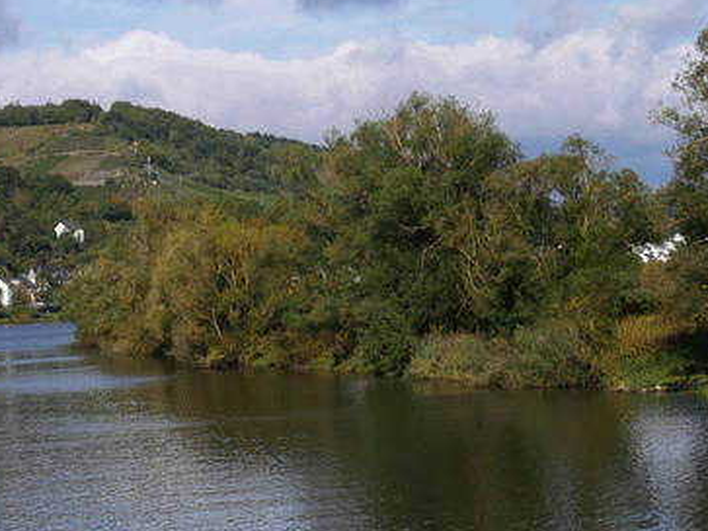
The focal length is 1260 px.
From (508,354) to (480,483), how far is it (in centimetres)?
2423

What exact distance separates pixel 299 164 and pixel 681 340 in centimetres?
2657

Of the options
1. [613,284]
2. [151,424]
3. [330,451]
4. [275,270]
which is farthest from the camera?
[275,270]

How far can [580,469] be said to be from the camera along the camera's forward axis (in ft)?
102

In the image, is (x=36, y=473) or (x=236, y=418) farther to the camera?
(x=236, y=418)

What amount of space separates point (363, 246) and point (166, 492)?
32.0m

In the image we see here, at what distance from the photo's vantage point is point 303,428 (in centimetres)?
4228

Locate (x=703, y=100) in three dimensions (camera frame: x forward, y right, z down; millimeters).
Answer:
(46189, 12990, -6135)

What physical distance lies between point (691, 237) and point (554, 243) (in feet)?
34.2

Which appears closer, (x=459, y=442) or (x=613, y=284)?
(x=459, y=442)

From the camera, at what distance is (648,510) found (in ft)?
83.4

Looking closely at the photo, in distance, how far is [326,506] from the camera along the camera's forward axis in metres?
27.7

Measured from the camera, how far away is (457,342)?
56958mm

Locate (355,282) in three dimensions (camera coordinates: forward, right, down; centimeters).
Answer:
(6446, 14, 82)

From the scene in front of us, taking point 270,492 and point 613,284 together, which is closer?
point 270,492

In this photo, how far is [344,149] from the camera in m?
64.1

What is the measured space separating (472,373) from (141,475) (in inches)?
951

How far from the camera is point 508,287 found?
188 ft

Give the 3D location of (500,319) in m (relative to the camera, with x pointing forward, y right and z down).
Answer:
(57.44, 6.72, 2.43)

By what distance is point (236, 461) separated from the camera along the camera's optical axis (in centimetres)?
3531

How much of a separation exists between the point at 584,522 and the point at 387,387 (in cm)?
3249

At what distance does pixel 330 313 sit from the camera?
66.4m

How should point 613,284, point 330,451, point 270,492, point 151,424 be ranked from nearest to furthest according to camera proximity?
point 270,492 < point 330,451 < point 151,424 < point 613,284
